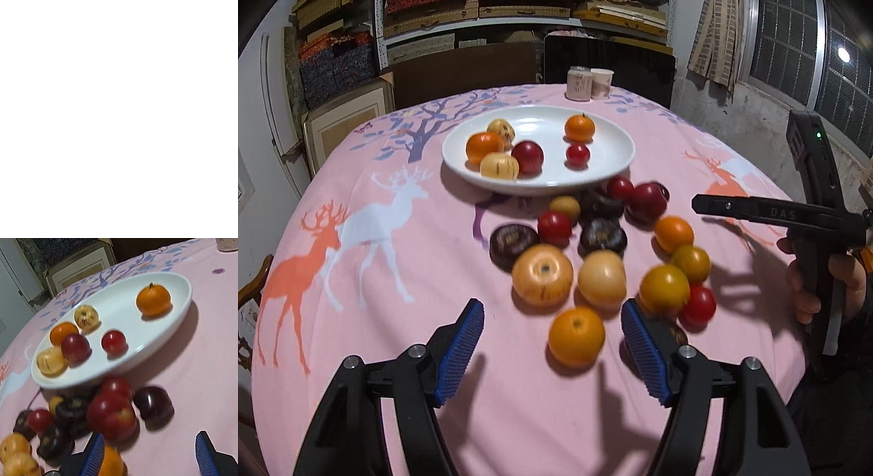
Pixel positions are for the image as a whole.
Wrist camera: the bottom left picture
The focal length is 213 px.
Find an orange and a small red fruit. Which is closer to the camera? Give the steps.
Orange: pixel (112, 473), depth: about 13.7 cm
Small red fruit: pixel (113, 342), depth: about 23.4 cm
Depths: 13.7 < 23.4
Answer: orange
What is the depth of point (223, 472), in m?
0.081
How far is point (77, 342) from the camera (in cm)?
25.9
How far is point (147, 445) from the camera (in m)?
0.164
